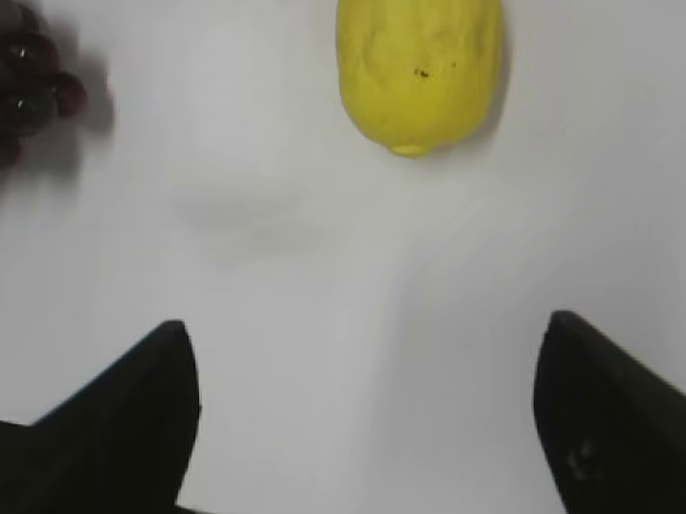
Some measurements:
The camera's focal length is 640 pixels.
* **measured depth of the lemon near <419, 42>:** 22.0 cm
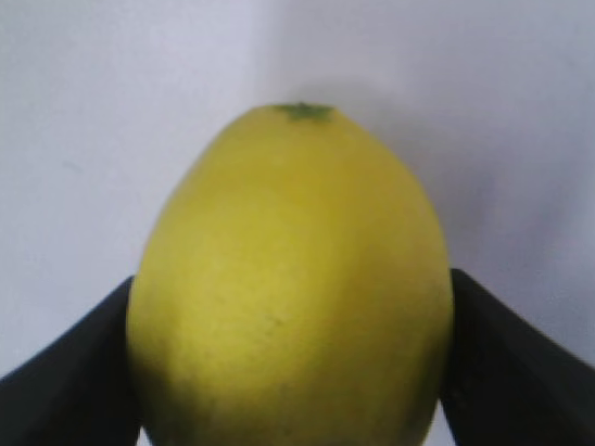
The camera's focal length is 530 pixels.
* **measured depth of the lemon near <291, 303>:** 8.1 cm
